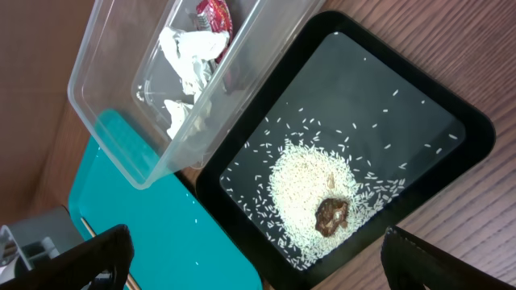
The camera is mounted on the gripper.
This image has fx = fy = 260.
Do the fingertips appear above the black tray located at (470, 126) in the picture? no
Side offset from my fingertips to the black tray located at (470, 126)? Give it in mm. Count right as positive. +189
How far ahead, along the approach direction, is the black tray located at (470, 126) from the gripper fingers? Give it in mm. 145
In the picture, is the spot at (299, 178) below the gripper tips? no
